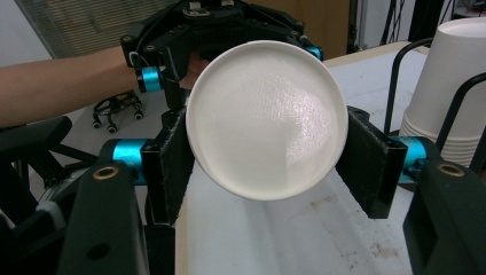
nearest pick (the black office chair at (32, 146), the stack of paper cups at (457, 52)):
The stack of paper cups.
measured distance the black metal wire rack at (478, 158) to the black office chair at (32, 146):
56 centimeters.
